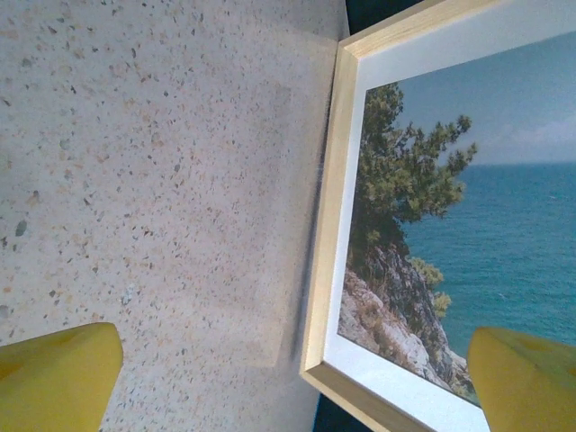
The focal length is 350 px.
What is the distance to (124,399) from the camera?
179mm

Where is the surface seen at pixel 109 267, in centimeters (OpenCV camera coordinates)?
(-8.0, 2.4, 15.7)

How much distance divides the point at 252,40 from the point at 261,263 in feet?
0.605

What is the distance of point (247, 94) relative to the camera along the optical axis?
0.252 metres

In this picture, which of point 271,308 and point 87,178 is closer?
point 87,178

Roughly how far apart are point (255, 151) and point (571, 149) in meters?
0.216

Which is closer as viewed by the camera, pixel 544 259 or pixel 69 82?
pixel 69 82

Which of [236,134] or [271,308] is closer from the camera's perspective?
[236,134]

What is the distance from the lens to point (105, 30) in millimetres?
137

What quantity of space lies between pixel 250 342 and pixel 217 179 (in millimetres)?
171

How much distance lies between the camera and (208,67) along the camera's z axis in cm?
20.3

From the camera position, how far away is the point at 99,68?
0.451 ft

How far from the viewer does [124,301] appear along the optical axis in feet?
0.553

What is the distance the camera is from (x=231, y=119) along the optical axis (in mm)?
236

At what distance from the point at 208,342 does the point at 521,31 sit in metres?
0.319

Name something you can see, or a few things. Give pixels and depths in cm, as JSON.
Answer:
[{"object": "table", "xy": [162, 162], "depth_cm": 17.9}]

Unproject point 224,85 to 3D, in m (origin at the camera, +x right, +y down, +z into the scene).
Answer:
(-0.040, -0.083, 0.222)

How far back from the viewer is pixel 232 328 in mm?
286
